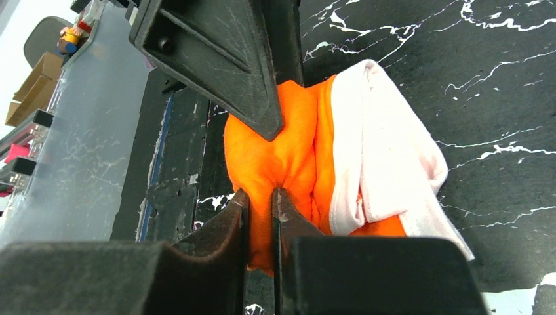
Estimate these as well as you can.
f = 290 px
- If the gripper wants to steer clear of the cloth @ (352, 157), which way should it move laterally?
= left
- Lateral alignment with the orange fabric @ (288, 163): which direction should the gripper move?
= right
